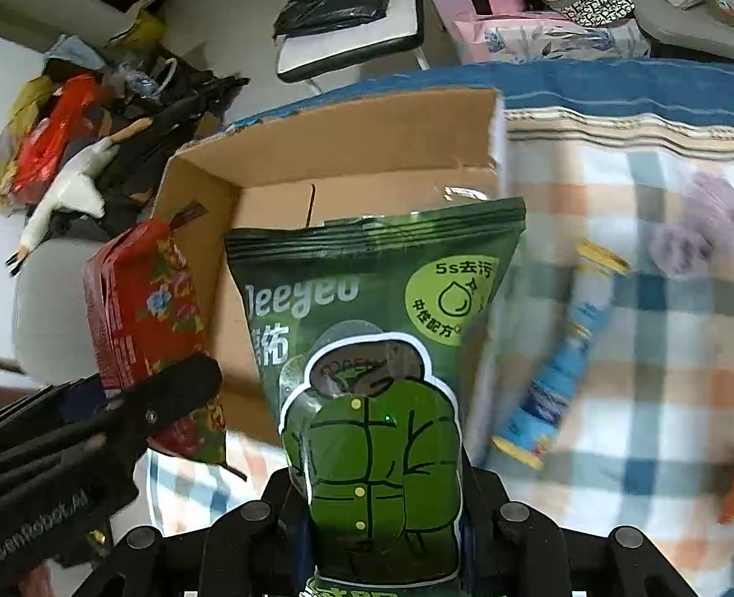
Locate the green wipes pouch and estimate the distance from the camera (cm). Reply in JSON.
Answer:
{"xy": [379, 376], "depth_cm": 7.8}

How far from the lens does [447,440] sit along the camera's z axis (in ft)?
0.246

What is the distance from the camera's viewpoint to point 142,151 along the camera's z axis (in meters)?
1.502

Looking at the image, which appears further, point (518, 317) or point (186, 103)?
point (186, 103)

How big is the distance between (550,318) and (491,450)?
131 mm

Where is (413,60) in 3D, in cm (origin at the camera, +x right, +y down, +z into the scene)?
(17.1, -95.0, 131.6)

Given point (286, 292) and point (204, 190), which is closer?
point (286, 292)

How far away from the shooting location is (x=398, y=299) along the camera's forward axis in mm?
82

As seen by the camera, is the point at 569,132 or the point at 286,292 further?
the point at 569,132

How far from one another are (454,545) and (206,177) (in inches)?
18.82

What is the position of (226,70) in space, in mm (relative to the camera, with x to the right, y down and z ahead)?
(-849, -1394, 1932)

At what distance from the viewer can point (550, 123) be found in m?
0.343

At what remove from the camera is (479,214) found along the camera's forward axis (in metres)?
0.086

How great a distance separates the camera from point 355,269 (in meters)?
0.084

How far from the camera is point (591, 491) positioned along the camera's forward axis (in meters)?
0.272

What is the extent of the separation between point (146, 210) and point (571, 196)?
2.170 m

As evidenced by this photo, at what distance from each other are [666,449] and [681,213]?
0.219m

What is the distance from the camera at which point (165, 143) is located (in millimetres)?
1723
